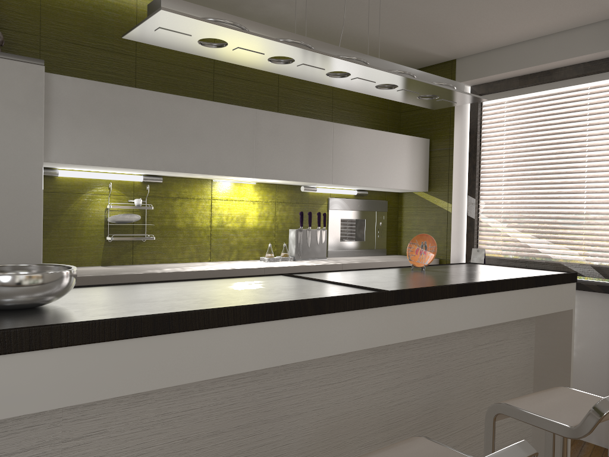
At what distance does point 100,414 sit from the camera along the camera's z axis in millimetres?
1483

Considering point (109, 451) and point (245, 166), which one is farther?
point (245, 166)

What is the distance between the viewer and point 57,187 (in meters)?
2.89

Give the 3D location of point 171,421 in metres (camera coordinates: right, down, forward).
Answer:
(-0.41, 0.59, 1.62)

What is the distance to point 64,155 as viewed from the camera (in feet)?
8.52

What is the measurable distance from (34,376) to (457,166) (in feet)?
11.9

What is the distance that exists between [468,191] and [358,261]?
3.81 feet

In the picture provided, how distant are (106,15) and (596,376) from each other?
146 inches

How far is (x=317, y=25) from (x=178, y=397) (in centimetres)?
268

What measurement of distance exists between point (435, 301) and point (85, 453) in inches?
52.0

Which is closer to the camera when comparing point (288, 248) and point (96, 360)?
point (96, 360)

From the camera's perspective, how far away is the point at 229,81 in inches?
139

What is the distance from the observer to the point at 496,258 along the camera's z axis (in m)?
4.05

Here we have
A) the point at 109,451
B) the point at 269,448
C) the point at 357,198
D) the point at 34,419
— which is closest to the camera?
the point at 34,419

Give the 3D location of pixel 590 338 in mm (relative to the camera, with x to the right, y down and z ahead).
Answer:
(1823, 704, 3365)

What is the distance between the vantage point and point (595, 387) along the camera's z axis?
11.0 feet

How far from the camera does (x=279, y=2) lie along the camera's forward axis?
123 inches

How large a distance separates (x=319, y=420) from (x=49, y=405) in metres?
1.06

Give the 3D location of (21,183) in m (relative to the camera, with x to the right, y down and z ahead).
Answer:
(-1.27, -0.20, 2.36)

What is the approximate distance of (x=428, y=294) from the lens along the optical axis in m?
2.04

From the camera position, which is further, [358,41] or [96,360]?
[358,41]

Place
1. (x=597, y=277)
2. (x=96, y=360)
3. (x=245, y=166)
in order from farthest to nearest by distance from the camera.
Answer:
(x=597, y=277) > (x=245, y=166) > (x=96, y=360)

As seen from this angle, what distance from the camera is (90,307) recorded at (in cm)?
146
